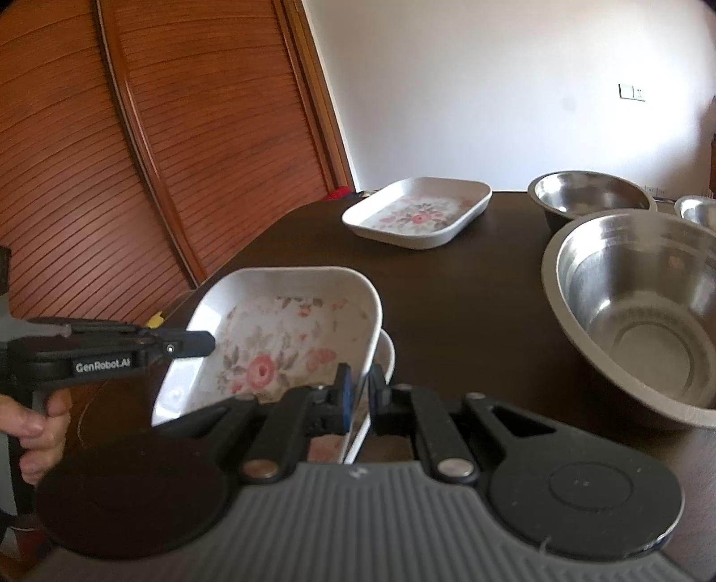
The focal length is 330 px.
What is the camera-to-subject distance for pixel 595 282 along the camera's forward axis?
0.165 m

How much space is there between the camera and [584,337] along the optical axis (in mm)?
102

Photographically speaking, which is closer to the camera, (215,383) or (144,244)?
(215,383)

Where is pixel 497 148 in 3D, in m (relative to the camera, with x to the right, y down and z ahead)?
(0.766, -0.851, 1.666)

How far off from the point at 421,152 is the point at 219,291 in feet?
6.552

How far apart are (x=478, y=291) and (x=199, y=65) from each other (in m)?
0.929

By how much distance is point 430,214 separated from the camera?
0.329 m

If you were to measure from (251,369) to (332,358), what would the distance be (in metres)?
0.049

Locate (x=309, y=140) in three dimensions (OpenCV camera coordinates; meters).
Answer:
(-0.200, -0.566, 1.097)

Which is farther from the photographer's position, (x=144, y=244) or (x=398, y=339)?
(x=144, y=244)

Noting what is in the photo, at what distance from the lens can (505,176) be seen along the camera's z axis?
5.726 feet

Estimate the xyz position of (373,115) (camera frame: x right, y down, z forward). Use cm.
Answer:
(5.7, -116.0, 189.8)

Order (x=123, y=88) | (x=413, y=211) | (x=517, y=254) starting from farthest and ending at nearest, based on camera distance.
1. (x=123, y=88)
2. (x=413, y=211)
3. (x=517, y=254)

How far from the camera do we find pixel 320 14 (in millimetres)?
1548

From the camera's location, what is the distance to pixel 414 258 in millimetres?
274

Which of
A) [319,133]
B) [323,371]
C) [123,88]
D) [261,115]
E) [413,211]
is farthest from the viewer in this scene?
[319,133]

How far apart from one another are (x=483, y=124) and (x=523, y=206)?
1.670 meters

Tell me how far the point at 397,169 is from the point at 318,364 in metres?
2.122

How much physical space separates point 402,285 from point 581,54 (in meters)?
1.839

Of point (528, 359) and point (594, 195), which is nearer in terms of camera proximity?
point (528, 359)

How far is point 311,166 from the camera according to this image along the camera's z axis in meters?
1.128

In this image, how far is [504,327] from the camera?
185mm

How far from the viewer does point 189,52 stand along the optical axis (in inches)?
24.16
